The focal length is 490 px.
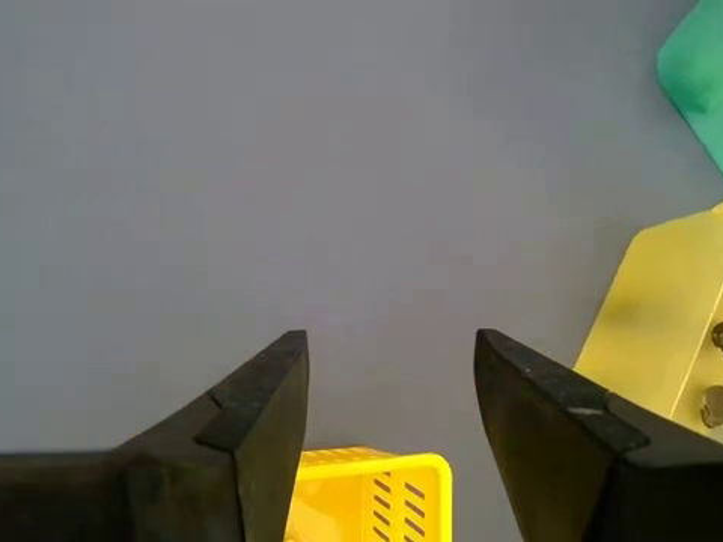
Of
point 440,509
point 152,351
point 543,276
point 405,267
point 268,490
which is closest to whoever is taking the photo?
point 268,490

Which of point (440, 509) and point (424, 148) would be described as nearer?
point (440, 509)

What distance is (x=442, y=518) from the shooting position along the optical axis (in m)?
0.18

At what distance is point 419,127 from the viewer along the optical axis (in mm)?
239

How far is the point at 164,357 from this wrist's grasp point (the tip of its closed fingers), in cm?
12.9

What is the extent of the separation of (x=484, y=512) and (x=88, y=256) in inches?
8.65

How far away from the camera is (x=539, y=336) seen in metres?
0.26

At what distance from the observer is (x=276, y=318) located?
215 millimetres

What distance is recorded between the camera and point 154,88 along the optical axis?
20.1 centimetres

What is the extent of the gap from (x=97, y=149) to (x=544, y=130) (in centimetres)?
21.7

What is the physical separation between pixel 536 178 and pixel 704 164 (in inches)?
4.88

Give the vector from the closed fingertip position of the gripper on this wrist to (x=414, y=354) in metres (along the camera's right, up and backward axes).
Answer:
(0.017, -0.022, -0.127)

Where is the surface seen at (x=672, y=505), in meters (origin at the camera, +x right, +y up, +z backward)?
(0.033, -0.025, -0.052)

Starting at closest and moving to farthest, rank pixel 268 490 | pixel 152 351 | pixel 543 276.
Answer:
1. pixel 268 490
2. pixel 152 351
3. pixel 543 276

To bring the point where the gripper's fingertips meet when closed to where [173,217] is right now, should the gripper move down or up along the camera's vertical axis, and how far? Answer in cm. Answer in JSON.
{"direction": "up", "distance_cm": 4.0}

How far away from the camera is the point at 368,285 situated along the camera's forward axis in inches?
9.03

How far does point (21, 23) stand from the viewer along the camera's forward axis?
0.19m

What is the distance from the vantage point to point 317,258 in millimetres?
222

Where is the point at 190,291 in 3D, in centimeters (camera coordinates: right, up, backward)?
(-7.2, -0.9, -20.4)

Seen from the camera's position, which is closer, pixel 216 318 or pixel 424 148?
pixel 216 318

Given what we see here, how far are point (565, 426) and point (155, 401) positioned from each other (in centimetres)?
17.4

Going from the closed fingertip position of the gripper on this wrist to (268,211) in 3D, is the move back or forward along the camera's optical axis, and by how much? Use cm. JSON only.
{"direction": "forward", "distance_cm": 10.6}

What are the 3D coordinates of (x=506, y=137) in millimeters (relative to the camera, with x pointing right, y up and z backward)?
(75, 69, -255)

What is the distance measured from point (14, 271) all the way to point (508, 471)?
189mm

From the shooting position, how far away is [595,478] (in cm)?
6.4

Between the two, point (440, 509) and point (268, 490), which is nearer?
point (268, 490)

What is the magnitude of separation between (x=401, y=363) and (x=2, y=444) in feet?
0.54
